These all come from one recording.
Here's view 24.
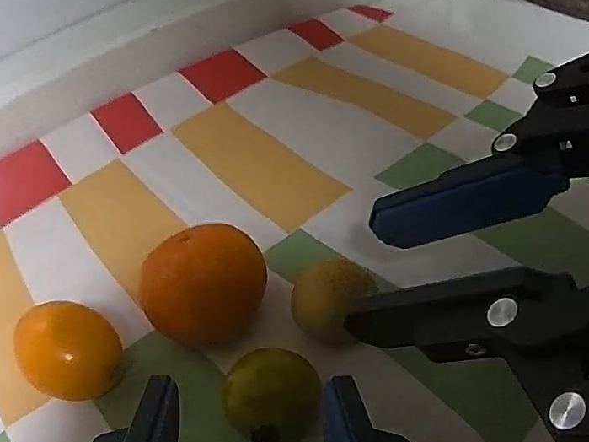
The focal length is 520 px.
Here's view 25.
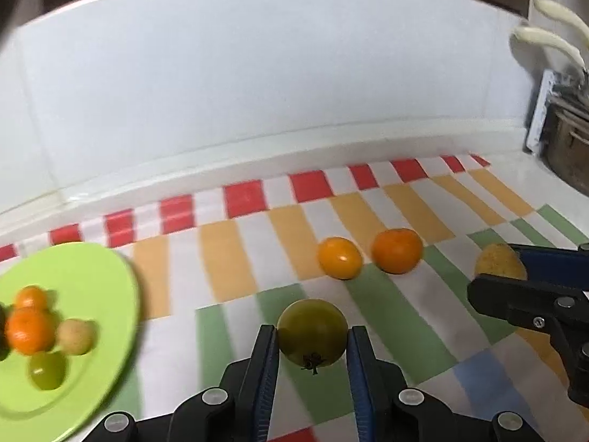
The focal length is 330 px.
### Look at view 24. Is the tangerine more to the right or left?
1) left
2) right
1

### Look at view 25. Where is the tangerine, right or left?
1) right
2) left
1

